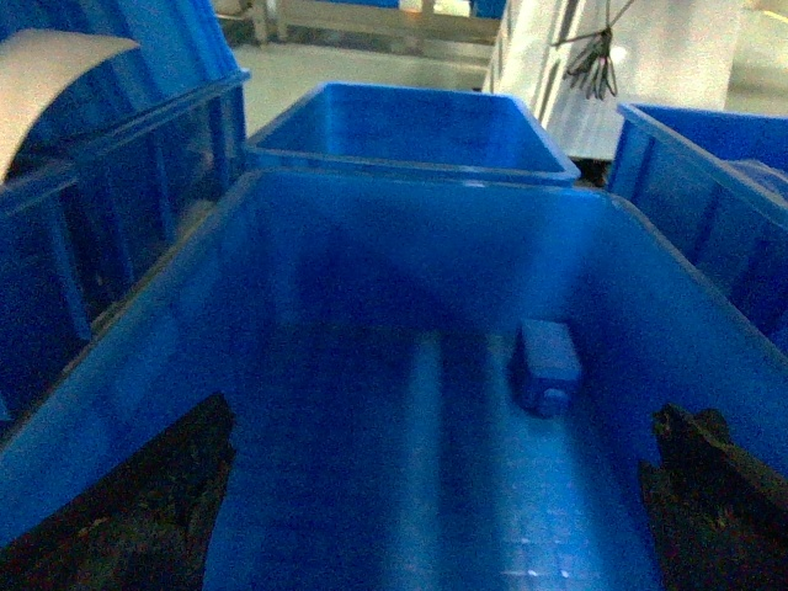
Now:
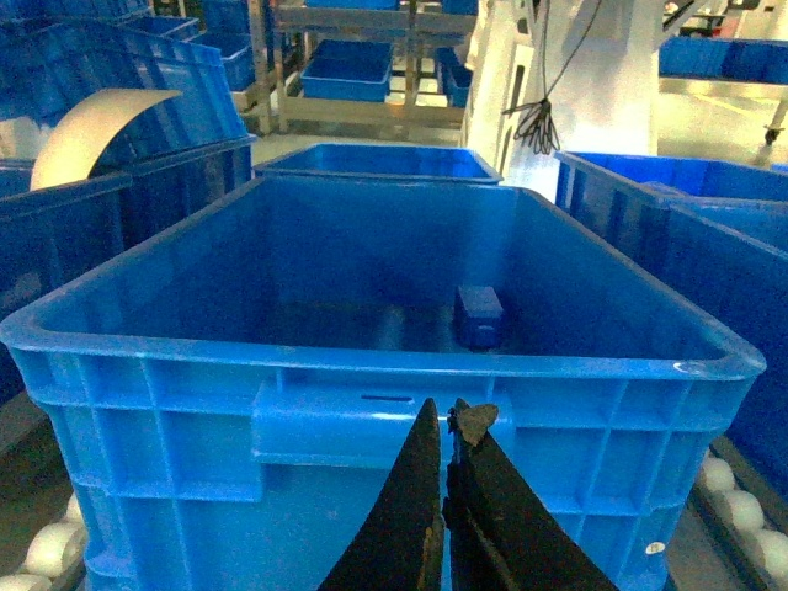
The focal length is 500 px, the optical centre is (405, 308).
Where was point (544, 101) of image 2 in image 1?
[605, 33]
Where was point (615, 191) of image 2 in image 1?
[712, 182]
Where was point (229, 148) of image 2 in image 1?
[215, 94]
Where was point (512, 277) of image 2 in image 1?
[586, 313]
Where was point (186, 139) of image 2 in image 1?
[155, 91]
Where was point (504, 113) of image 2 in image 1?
[551, 45]
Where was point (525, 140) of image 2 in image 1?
[575, 80]
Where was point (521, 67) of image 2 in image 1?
out of view
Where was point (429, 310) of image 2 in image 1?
[471, 341]
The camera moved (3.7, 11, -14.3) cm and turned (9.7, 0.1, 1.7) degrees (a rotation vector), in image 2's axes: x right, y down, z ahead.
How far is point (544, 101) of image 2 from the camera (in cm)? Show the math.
Same point in image 1: (605, 33)
Lens distortion: small
With the camera's turn undone = (605, 33) rotated by (-9.7, -0.1, -1.7) degrees = (583, 130)
Parallax in x = 583 - 544 = 39 px
Pixels from centre = 583 - 405 = 178 px
Depth = (focal length × move right - pixels from centre × move ahead) / parallax = (500 × 3.7 - 178 × (-14.3)) / 39 = (1850 - (-2545.4)) / 39 = 4395.4 / 39 = 112.7 cm
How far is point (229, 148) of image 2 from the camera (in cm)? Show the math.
Same point in image 1: (215, 94)
Lens distortion: small
With the camera's turn undone = (215, 94) rotated by (-9.7, -0.1, -1.7) degrees = (220, 193)
Parallax in y = 193 - 148 = 45 px
Pixels from centre = 193 - 308 = -115 px
Depth = (focal length × move down - pixels from centre × move ahead) / parallax = (500 × 11 - (-115) × (-14.3)) / 45 = (5500 - 1644.5) / 45 = 3855.5 / 45 = 85.7 cm
